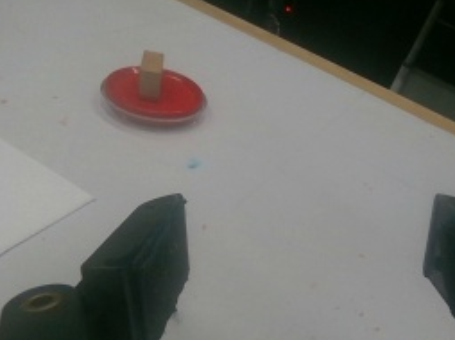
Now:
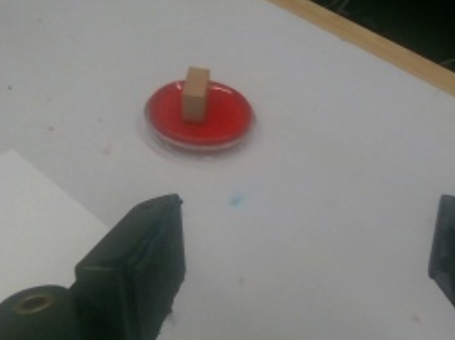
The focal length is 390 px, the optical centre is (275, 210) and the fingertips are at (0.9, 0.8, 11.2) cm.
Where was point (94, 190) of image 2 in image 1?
[53, 153]
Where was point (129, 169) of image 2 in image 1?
[88, 137]
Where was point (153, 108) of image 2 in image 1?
[109, 86]
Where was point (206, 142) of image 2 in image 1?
[162, 116]
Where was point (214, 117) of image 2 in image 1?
[168, 97]
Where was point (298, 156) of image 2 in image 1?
[247, 133]
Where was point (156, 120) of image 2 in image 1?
[113, 96]
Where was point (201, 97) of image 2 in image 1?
[159, 76]
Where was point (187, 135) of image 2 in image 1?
[143, 109]
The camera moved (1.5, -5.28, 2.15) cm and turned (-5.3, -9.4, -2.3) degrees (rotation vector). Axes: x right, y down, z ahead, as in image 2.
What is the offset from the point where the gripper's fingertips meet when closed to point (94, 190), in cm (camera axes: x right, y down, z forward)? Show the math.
Match in image 1: (53, 153)
Lens distortion: small
Without the rotation = (53, 153) rotated by (5.3, 9.4, 2.3) degrees = (131, 114)
Shift in y = 114 − 190 = -76 px
Pixels from centre = 114 − 210 = -96 px
Depth = (focal length × move down − pixels from centre × move ahead) ÷ shift = (390 × (-5.28) − (-96) × 2.15) ÷ (-76) = (-2059.2 − (-206.4)) ÷ (-76) = -1852.8 ÷ (-76) = 24.4 cm
Right of the camera = (x − centre x) × depth ÷ focal length = (94 − 275) × 24.4 ÷ 390 = -11.3 cm
Down from the camera = (y − centre y) × depth ÷ focal length = (190 − 210) × 24.4 ÷ 390 = -1.3 cm
Offset = (right, down, depth) − fingertips = (-11.3, -1.3, 24.4) − (0.9, 0.8, 11.2) = (-12.2, -2.1, 13.2) cm
Is that point where the fingertips would close? no
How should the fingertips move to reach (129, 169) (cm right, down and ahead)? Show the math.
Match in image 1: (88, 137)
Lens distortion: small
Without the rotation = (88, 137) rotated by (5.3, 9.4, 2.3) degrees = (162, 99)
Shift in y = 99 − 169 = -70 px
Pixels from centre = 99 − 210 = -111 px
Depth = (focal length × move down − pixels from centre × move ahead) ÷ shift = (390 × (-5.28) − (-111) × 2.15) ÷ (-70) = (-2059.2 − (-238.65)) ÷ (-70) = -1820.55 ÷ (-70) = 26.0 cm
Right of the camera = (x − centre x) × depth ÷ focal length = (129 − 275) × 26.0 ÷ 390 = -9.7 cm
Down from the camera = (y − centre y) × depth ÷ focal length = (169 − 210) × 26.0 ÷ 390 = -2.7 cm
Offset = (right, down, depth) − fingertips = (-9.7, -2.7, 26.0) − (0.9, 0.8, 11.2) = (-10.6, -3.5, 14.8) cm
Is that point where the fingertips would close? no
